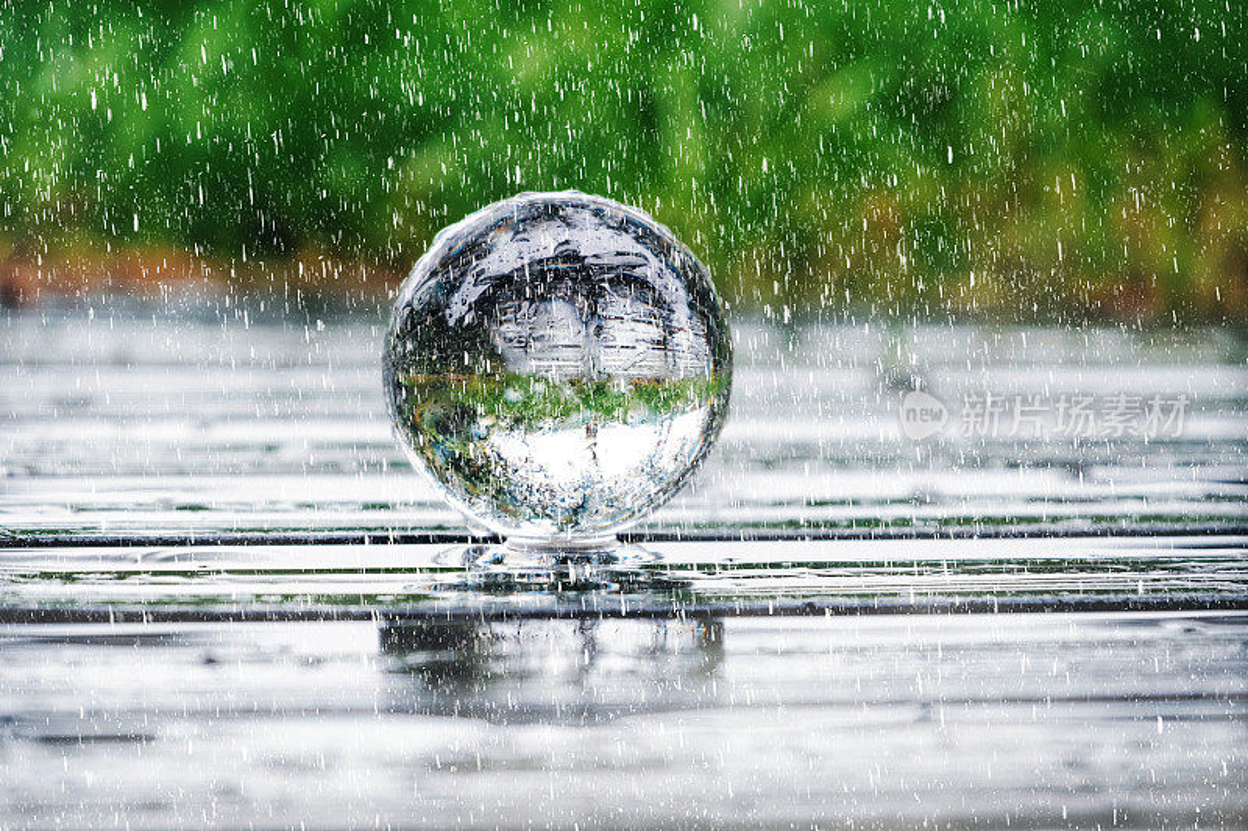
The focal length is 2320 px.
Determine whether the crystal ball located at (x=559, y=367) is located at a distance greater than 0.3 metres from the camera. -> Yes
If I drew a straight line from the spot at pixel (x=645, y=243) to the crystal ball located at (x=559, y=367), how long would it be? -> 0.036 metres
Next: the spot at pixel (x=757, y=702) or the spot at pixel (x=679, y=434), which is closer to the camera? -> The spot at pixel (x=757, y=702)
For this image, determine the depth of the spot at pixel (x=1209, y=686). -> 0.467 metres
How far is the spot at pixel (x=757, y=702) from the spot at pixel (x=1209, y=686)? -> 0.092 metres
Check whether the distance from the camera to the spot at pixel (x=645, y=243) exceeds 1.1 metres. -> No
